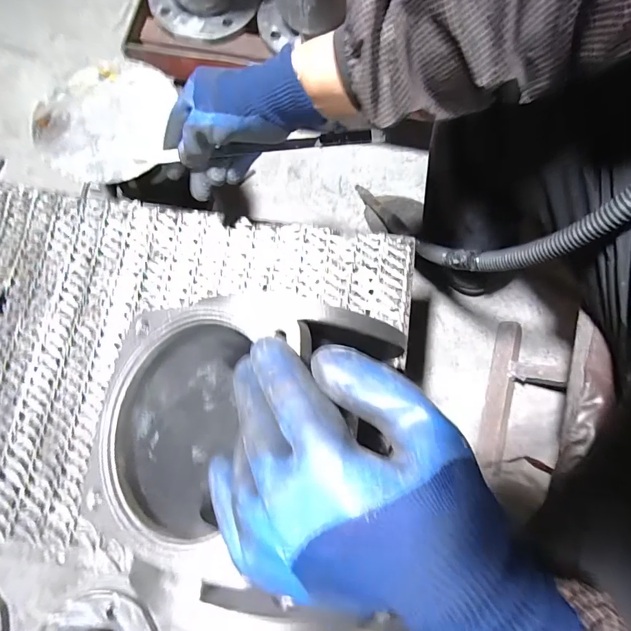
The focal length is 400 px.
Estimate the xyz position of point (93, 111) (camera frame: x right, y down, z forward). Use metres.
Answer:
(-0.259, -0.237, 0.463)

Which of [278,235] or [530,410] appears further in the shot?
[530,410]

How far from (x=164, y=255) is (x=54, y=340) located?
0.496 ft

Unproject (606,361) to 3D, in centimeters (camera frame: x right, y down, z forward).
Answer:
(28.8, 4.6, 39.2)

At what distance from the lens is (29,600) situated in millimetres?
537

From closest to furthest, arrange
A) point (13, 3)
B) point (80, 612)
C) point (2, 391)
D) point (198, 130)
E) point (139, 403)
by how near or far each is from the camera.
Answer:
point (139, 403)
point (198, 130)
point (2, 391)
point (80, 612)
point (13, 3)

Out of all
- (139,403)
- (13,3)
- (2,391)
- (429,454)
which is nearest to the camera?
(429,454)

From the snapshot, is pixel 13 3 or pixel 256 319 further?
pixel 13 3

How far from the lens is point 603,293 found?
1.160 feet

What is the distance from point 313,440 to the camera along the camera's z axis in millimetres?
162

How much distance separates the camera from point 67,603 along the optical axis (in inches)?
20.76

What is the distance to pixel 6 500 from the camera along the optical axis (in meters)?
0.393

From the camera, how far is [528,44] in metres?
0.249

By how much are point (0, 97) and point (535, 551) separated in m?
1.050

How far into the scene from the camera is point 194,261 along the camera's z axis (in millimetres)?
465

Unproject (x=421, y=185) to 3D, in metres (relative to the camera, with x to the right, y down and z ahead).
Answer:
(0.192, -0.236, 0.718)

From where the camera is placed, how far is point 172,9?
623 millimetres

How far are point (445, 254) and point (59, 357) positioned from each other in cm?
45.4

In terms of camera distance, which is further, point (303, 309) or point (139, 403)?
point (303, 309)

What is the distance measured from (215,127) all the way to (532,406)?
0.592m

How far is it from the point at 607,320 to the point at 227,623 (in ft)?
1.250

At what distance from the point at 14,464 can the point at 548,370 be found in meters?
0.659

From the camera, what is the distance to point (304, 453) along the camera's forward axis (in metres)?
0.161
